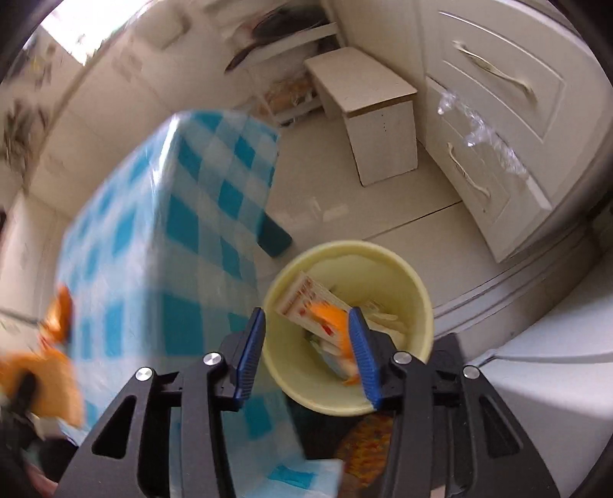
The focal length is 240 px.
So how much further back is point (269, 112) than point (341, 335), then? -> 15.5 inches
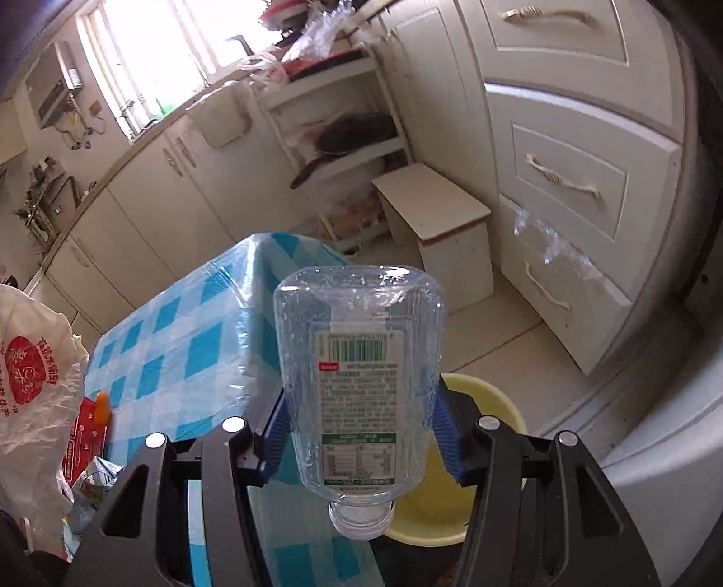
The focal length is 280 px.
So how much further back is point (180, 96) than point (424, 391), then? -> 33.9 inches
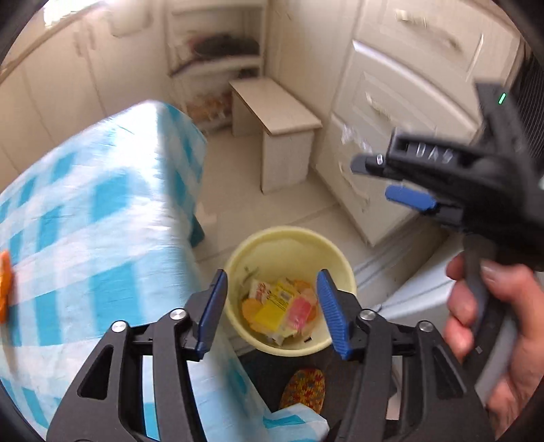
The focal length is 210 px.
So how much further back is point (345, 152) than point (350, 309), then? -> 17.5 inches
